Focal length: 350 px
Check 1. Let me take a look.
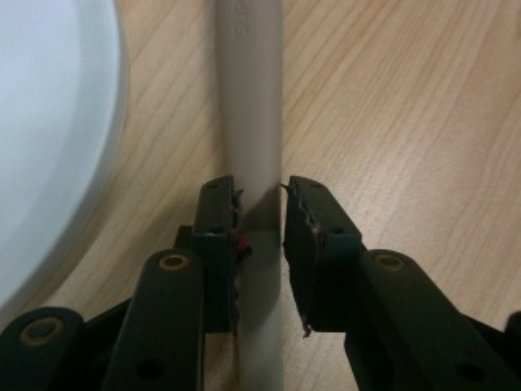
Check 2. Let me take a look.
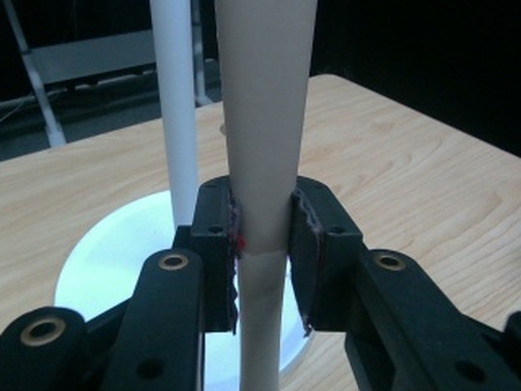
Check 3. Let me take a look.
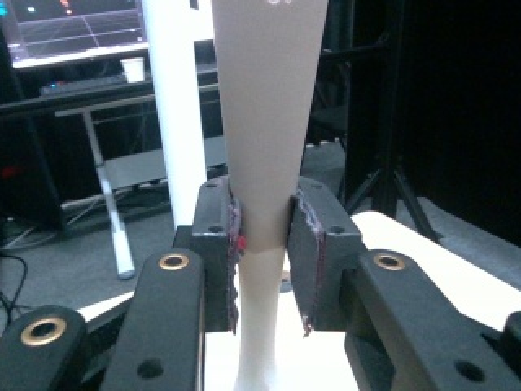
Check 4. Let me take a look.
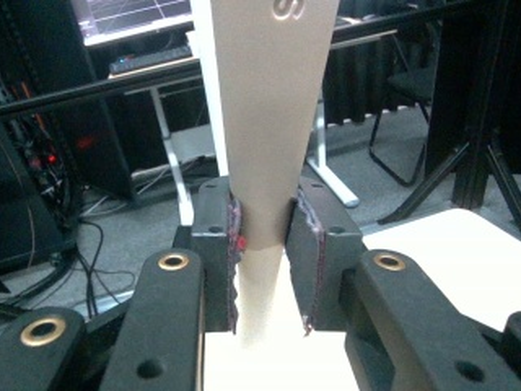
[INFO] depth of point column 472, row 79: 128.7 centimeters
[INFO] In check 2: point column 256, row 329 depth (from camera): 12.2 centimeters
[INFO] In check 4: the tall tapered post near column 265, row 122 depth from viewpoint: 7.7 centimeters
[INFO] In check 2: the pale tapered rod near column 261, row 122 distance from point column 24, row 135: 181.6 centimeters
